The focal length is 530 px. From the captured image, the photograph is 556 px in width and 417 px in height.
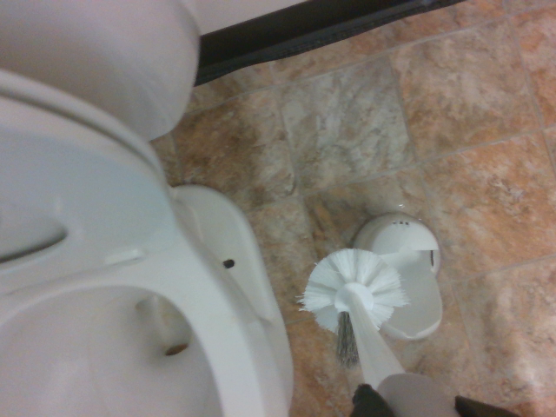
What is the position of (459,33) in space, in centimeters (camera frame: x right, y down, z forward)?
(30.0, -28.4, 88.8)

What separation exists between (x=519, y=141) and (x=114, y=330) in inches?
26.96

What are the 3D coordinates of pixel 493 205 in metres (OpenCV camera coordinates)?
(0.340, 0.003, 0.847)

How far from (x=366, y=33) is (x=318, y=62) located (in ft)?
0.309

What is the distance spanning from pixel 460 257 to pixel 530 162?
0.618ft

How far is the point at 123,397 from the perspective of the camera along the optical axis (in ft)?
2.319

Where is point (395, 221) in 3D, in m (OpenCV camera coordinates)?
(0.158, 0.025, 0.716)

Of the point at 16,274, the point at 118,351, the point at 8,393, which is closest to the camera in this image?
the point at 16,274

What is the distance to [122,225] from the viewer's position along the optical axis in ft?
1.342

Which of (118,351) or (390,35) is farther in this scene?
(390,35)

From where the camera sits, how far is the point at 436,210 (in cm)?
85.9

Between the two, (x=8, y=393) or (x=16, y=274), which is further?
(x=8, y=393)

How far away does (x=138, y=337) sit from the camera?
761mm

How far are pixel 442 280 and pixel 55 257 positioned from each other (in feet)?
1.990

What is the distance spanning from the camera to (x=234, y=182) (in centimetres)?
91.8

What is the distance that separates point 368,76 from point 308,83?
0.103 metres

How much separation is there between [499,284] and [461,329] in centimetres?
9.2

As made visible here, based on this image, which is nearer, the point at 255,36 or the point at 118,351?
the point at 118,351

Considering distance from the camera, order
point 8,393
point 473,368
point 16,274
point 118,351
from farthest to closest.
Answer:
point 473,368 → point 118,351 → point 8,393 → point 16,274

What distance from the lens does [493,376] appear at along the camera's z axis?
816mm

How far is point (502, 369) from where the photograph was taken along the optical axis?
2.677ft

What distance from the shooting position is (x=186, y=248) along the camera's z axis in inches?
20.91

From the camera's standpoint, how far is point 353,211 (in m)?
0.880
